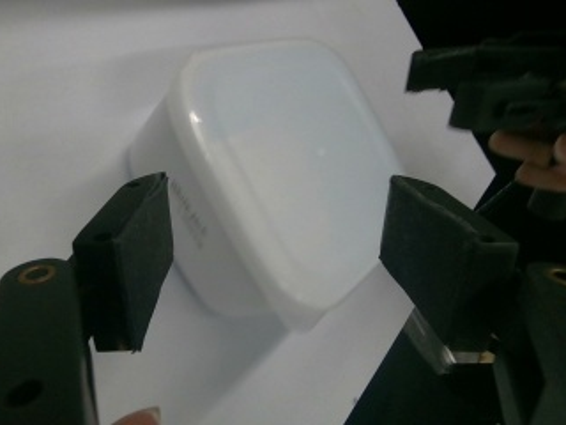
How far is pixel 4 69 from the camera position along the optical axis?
154 mm

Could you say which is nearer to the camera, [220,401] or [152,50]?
[220,401]

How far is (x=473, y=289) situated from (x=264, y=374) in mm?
140

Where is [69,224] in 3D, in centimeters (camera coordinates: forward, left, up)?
(15.3, 8.9, -0.5)

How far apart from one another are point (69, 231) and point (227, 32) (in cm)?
17.7

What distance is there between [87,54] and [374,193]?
0.519 feet

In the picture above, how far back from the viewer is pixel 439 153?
0.434 metres

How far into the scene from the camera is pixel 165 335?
6.51 inches

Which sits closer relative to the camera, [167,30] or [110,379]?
[110,379]

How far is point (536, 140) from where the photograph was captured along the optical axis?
248 mm

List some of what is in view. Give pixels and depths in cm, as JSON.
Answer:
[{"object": "container", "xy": [276, 167], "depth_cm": 15.2}]

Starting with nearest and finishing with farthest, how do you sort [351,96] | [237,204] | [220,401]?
[237,204] < [220,401] < [351,96]

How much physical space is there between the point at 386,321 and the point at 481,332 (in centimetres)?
20.2

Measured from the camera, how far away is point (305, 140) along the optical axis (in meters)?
0.170

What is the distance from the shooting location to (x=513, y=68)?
237mm

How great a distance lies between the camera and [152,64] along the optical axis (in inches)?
8.21

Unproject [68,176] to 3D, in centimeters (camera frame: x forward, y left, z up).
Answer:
(15.8, 9.3, 1.6)

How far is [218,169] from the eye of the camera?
0.438 ft
